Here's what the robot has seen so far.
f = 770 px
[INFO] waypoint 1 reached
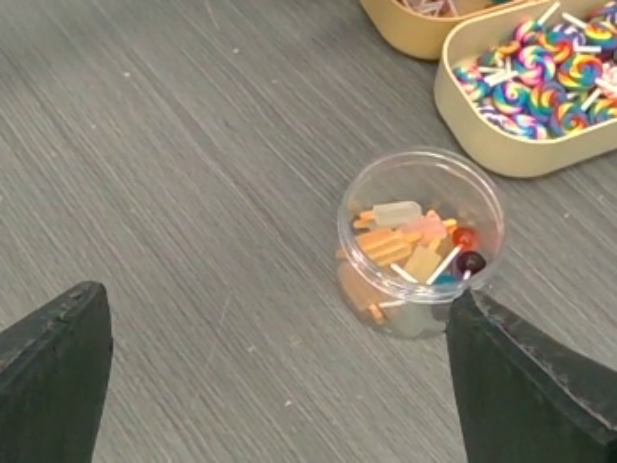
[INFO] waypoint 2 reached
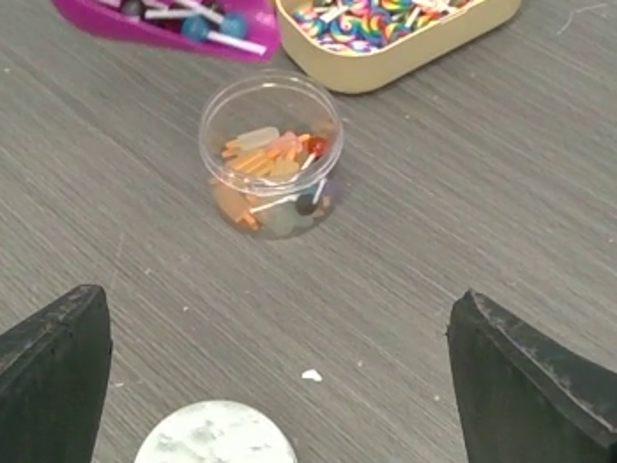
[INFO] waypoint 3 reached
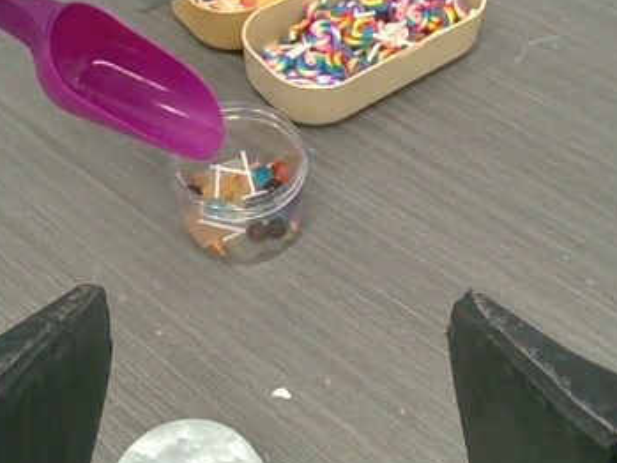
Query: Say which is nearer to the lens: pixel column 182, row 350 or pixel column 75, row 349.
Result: Going with pixel column 75, row 349.
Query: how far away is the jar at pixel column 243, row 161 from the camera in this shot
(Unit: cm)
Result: Looks like 48.9 cm.
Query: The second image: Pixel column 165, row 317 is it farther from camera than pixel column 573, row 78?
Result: no
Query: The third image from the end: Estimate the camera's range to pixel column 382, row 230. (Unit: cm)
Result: Close to 42.7 cm.
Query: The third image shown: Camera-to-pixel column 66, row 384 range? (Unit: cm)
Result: Roughly 11.8 cm from the viewpoint.
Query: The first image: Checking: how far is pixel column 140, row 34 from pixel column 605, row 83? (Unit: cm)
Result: Approximately 30.0 cm.
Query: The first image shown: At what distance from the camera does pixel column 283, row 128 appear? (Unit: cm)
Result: 47.5 cm, roughly.
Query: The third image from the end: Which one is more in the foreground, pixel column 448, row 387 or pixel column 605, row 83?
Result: I'd say pixel column 448, row 387.
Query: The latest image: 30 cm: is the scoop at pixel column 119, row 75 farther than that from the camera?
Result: yes
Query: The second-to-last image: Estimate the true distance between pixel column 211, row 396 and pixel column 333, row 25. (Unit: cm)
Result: They're about 28.0 cm apart.
